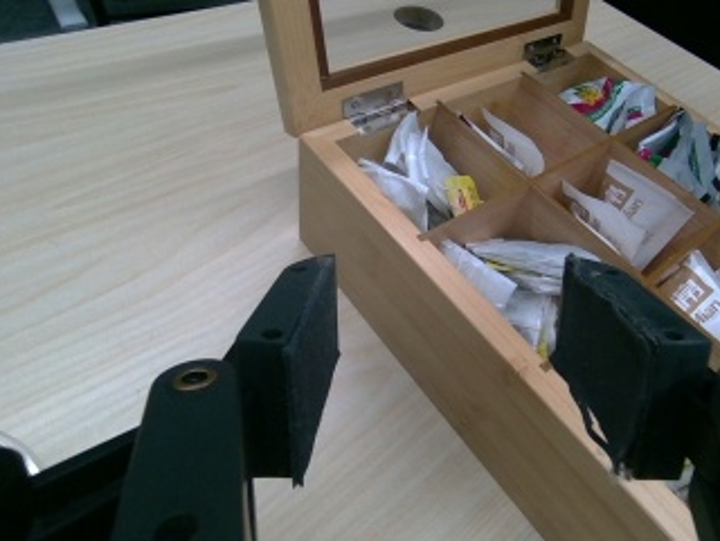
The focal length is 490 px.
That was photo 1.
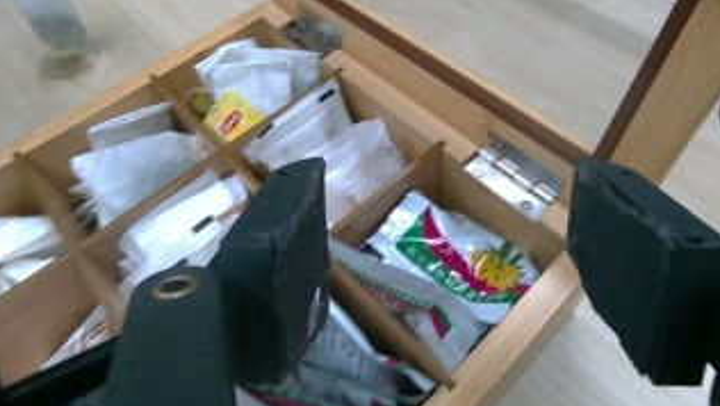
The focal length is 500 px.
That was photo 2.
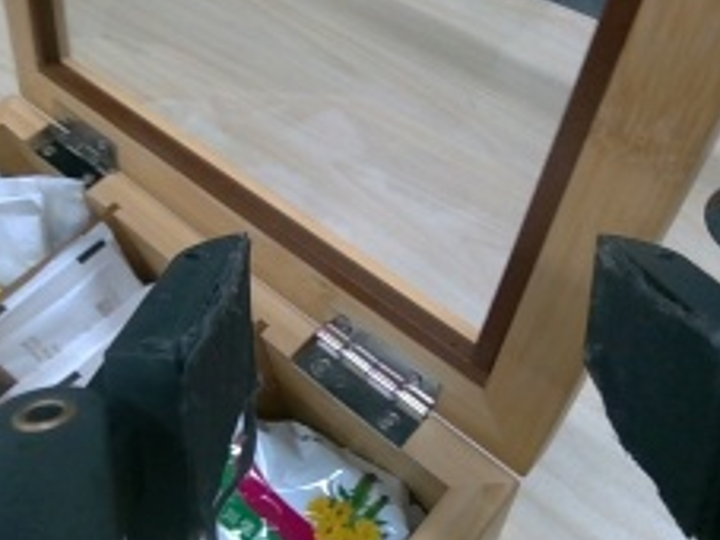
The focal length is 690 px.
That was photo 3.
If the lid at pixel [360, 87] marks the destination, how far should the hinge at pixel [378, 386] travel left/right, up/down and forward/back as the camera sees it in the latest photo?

Left: 0.5 cm / up: 11.9 cm / forward: 18.2 cm.

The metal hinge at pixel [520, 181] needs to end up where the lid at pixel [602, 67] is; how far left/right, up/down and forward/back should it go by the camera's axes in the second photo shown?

Right: 2.3 cm / up: 4.2 cm / back: 2.8 cm.

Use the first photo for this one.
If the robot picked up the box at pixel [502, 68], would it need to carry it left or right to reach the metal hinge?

Left.

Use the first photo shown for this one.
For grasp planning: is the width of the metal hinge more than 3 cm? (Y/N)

N.

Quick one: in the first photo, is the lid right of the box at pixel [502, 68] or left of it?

Left.

